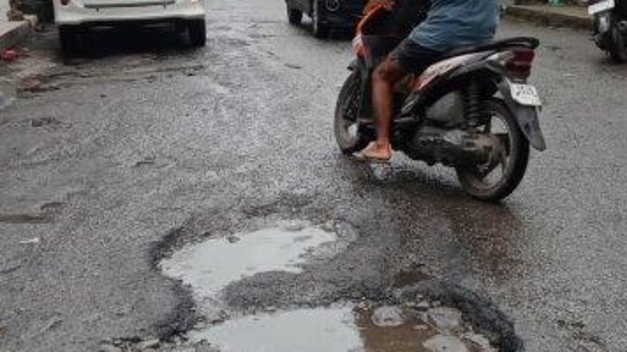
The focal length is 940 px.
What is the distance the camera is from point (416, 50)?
219 inches

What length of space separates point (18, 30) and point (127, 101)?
17.6 ft

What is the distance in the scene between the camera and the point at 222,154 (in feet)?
21.6

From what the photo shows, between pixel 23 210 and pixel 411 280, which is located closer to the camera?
pixel 411 280

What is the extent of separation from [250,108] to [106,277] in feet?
13.5

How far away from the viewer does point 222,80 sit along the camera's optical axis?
9.80 meters

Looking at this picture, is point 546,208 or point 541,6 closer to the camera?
point 546,208

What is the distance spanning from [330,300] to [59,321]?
107 centimetres

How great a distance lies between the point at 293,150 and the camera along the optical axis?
6.65 m

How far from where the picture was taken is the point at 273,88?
30.2 feet

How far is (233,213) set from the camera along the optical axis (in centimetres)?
519

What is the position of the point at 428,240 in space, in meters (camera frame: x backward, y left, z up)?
(-4.65, -0.57, -0.32)

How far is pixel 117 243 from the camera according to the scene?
4.75m

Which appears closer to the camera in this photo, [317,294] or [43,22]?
[317,294]

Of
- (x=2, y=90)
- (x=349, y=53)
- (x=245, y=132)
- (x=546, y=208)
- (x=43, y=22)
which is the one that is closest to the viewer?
(x=546, y=208)

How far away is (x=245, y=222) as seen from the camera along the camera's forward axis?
5034mm

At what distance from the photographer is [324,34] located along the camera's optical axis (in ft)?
43.4

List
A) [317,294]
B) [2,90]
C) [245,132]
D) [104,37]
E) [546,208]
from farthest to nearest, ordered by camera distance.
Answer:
[104,37] → [2,90] → [245,132] → [546,208] → [317,294]

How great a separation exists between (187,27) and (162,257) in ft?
26.8

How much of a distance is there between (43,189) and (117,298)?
203cm

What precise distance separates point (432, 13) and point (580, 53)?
6916mm

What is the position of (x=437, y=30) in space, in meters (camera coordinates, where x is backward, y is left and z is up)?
(-5.46, -0.73, 0.86)

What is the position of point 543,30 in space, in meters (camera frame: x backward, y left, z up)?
(-15.23, -3.81, 2.41)
